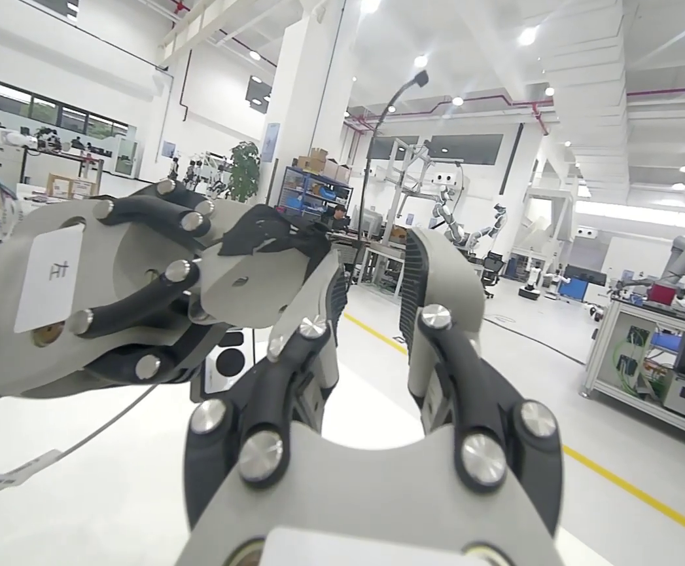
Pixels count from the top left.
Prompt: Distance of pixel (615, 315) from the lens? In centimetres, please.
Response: 236.0 centimetres.

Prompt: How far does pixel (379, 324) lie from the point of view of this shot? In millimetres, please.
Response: 3214 millimetres.

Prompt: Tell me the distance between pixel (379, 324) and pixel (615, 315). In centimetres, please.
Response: 217.8 centimetres.

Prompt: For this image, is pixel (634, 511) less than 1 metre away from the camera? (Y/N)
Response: N.

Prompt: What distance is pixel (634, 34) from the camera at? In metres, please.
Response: 5.107 metres.

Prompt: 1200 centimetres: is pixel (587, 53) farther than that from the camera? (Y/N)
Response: N.

